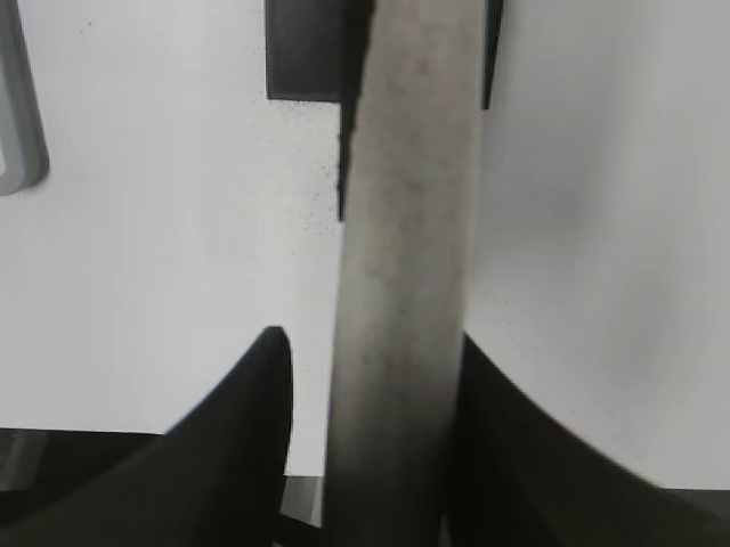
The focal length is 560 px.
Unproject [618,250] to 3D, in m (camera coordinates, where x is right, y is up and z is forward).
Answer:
(0.102, 0.001, 0.228)

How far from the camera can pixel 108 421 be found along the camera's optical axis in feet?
0.870

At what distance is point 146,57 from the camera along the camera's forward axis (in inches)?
7.65

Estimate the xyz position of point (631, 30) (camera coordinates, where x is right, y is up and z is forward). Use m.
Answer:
(0.089, 0.075, 0.191)

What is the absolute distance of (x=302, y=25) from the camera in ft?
0.611

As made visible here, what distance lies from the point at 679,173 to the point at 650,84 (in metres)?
0.037

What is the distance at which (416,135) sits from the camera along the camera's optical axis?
6.4 cm

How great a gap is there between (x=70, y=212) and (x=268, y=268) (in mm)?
79

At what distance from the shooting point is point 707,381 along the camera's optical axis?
258 millimetres

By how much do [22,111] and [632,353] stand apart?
263 millimetres

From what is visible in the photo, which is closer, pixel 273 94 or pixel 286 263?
pixel 273 94

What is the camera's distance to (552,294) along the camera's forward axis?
0.237 m

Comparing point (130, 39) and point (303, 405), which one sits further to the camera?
point (303, 405)

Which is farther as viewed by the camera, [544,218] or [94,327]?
[94,327]

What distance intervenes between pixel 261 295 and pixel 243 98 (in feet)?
0.267

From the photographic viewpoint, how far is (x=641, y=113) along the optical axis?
204 mm

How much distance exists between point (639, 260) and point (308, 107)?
0.479 feet

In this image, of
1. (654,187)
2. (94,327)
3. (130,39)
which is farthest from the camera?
(94,327)

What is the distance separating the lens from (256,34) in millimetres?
191

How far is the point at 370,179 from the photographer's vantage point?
0.067 meters

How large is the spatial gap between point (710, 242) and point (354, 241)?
0.683ft

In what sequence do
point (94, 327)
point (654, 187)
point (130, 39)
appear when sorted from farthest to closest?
point (94, 327), point (654, 187), point (130, 39)

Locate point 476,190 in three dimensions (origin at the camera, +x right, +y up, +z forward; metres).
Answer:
(0.042, 0.024, 0.217)
